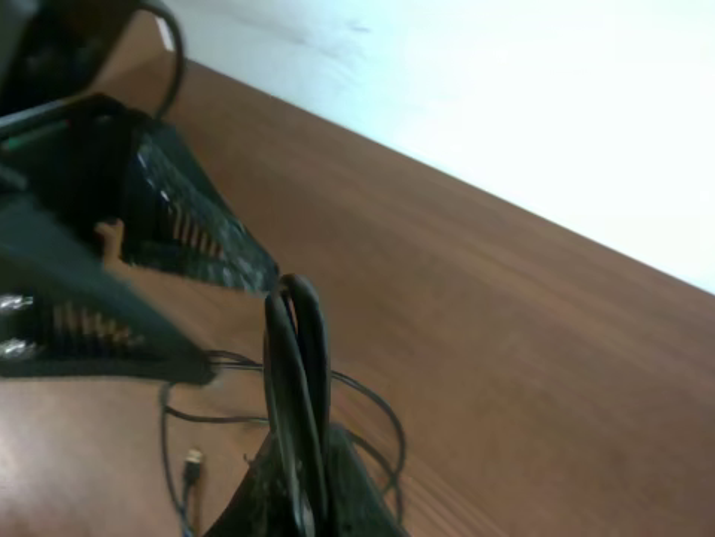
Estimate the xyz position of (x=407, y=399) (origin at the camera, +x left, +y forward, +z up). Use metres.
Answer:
(-0.051, 0.514, -0.137)

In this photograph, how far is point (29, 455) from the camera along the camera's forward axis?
46.2 centimetres

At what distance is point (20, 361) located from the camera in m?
0.14

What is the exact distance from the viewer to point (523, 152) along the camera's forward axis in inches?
25.52

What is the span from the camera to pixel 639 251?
2.078 feet

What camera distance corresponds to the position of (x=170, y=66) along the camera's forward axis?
0.95m

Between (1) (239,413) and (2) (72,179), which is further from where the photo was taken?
(1) (239,413)

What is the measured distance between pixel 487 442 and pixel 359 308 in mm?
202

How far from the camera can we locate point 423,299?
597mm

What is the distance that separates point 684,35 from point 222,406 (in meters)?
0.57

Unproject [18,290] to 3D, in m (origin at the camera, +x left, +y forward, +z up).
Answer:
(0.094, 0.126, -0.006)

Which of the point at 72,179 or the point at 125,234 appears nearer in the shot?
the point at 72,179

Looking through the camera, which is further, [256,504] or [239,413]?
[239,413]

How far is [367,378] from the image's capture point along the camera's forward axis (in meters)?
0.53

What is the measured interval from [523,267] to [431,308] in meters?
0.14

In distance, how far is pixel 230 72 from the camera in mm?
922

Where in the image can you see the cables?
(356, 384)

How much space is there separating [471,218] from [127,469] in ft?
1.71
